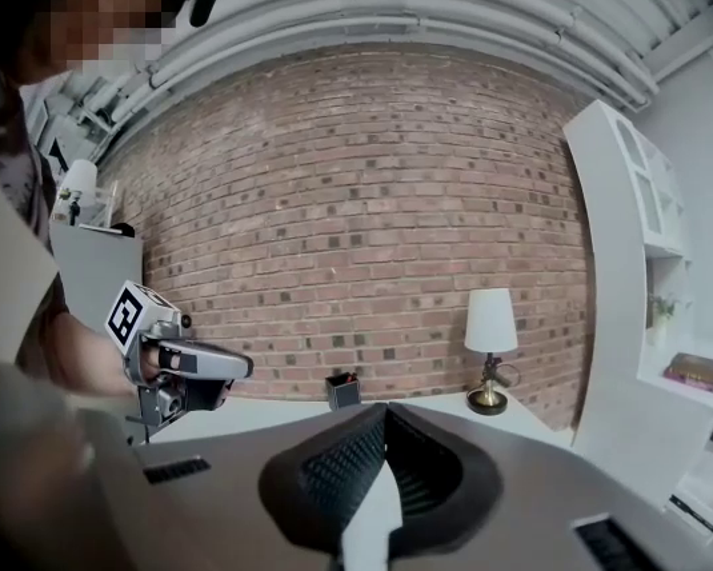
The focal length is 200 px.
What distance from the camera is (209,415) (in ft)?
1.970

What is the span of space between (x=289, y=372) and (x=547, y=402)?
1.144m

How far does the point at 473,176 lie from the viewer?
2.180 ft

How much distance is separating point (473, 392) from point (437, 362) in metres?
0.168

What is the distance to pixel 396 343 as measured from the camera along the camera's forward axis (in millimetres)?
681

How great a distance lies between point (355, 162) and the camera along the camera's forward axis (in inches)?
28.35

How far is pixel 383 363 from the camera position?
0.685 metres

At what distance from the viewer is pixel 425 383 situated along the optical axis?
2.171 feet

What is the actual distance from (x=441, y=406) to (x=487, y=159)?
0.972 meters

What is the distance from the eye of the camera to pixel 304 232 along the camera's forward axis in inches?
28.88

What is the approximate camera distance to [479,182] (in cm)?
66.1

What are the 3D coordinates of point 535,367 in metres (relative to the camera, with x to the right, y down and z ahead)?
(0.737, 0.332, 0.602)

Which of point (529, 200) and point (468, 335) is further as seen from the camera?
point (529, 200)

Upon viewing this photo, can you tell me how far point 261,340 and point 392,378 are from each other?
51.9cm

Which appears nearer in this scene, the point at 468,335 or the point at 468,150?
the point at 468,335

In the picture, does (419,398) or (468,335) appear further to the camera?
(419,398)

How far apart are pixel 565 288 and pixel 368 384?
93.1 cm

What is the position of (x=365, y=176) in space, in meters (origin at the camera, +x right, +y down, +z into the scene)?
(0.027, -0.405, 0.713)

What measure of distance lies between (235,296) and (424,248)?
0.747 metres

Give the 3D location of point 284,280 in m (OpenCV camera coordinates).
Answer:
(-0.265, -0.019, 0.738)

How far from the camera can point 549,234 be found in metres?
0.615
